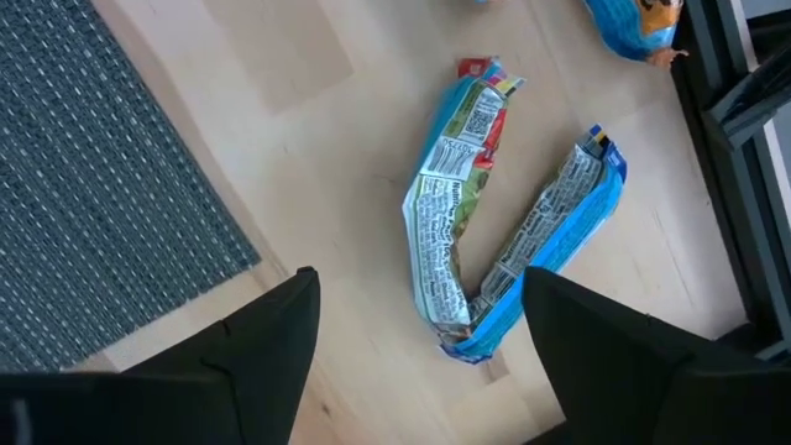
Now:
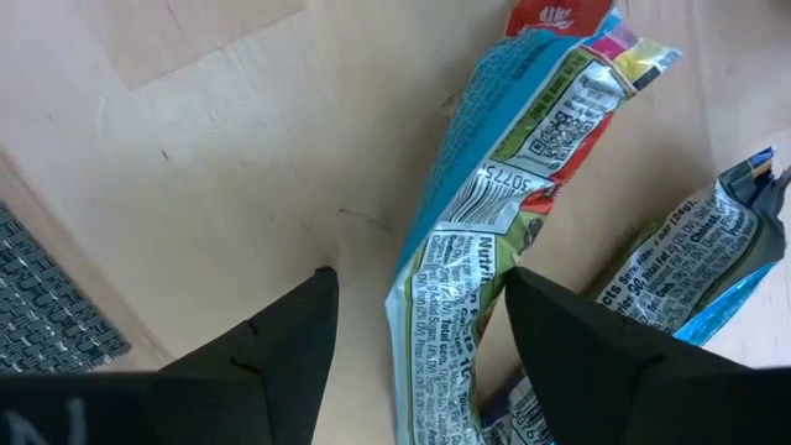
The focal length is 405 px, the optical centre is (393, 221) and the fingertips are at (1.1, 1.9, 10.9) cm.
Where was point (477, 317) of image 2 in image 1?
[454, 225]
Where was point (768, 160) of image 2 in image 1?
[600, 131]
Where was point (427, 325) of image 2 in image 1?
[424, 224]
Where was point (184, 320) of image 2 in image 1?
[292, 243]
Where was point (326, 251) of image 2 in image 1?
[369, 197]
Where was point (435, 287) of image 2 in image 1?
[428, 205]
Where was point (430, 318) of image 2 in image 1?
[426, 219]
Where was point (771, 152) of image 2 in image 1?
[599, 127]
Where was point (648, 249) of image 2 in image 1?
[551, 188]
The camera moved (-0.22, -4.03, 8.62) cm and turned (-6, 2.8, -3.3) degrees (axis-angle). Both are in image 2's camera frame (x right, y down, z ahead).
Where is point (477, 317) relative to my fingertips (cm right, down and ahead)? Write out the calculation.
In image 1: (454, 225)
Lens distortion: small
With the camera's turn undone = (454, 225) rotated by (6, -2.8, 3.3) degrees = (435, 186)
Parallax in y = 186 - 317 = -131 px
Pixels from centre = 186 - 221 = -35 px
Depth = (focal length * move down - pixels from centre * move ahead) / parallax = (405 * (-4.03) - (-35) * 8.62) / (-131) = (-1632.15 - (-301.7)) / (-131) = -1330.45 / (-131) = 10.2 cm
Right of the camera = (x - centre x) * depth / focal length = (477 - 393) * 10.2 / 405 = 2.1 cm
Down from the camera = (y - centre y) * depth / focal length = (317 - 221) * 10.2 / 405 = 2.4 cm
From the fingertips = (right, down, depth) - fingertips = (2.1, 2.4, 10.2) - (1.1, 1.9, 10.9) = (1.0, 0.5, -0.7) cm
Between the fingers? yes
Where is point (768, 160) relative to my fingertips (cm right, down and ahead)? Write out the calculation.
In image 1: (600, 131)
Lens distortion: small
With the camera's turn undone = (600, 131) rotated by (6, -2.8, 3.3) degrees = (587, 100)
Parallax in x = 587 - 768 = -181 px
Pixels from centre = 587 - 393 = 194 px
Depth = (focal length * move right - pixels from centre * move ahead) / parallax = (405 * (-0.22) - 194 * 8.62) / (-181) = (-89.1 - 1672.28) / (-181) = -1761.38 / (-181) = 9.7 cm
Right of the camera = (x - centre x) * depth / focal length = (768 - 393) * 9.7 / 405 = 9.0 cm
Down from the camera = (y - centre y) * depth / focal length = (160 - 221) * 9.7 / 405 = -1.5 cm
From the fingertips = (right, down, depth) - fingertips = (9.0, -1.5, 9.7) - (1.1, 1.9, 10.9) = (7.9, -3.4, -1.2) cm
Between the fingers? no
